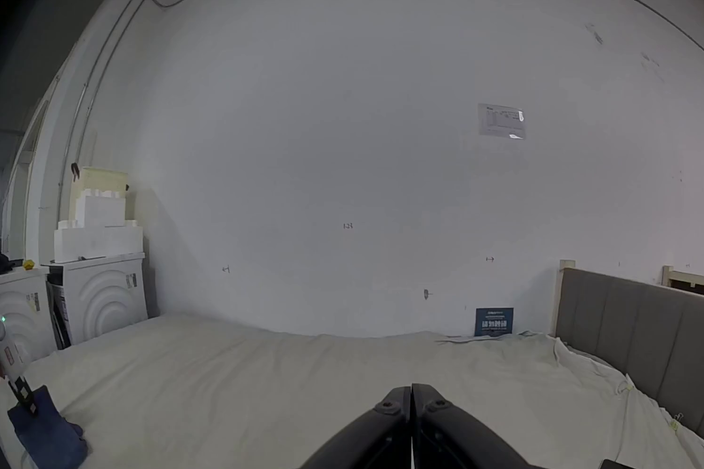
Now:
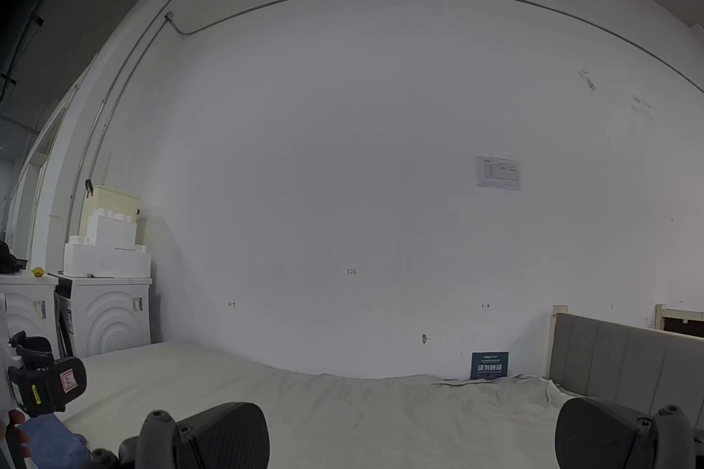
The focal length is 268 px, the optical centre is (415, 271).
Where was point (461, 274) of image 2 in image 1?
[464, 226]
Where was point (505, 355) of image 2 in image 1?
[510, 311]
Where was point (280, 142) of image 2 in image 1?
[269, 98]
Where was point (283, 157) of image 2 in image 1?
[272, 112]
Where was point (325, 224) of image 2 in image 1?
[319, 178]
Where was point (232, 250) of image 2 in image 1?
[223, 213]
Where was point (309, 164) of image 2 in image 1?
[300, 118]
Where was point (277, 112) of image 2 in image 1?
[265, 69]
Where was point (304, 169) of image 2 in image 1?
[295, 123]
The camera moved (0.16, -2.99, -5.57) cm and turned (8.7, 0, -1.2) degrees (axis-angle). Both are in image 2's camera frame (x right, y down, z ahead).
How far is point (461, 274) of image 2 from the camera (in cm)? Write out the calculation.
Match in image 1: (464, 226)
Lens distortion: small
Without the rotation = (464, 226) rotated by (-8.7, 0, 1.2) degrees = (464, 268)
Disparity in y = 268 − 274 = -6 px, too small to triangulate
Depth ≈ 118.1 cm
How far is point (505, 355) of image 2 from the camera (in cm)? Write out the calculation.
Match in image 1: (510, 311)
Lens distortion: small
Without the rotation = (510, 311) rotated by (-8.7, 0, 1.2) degrees = (512, 356)
Disparity in x = 512 − 505 = 7 px, too small to triangulate
Depth ≈ 116.4 cm
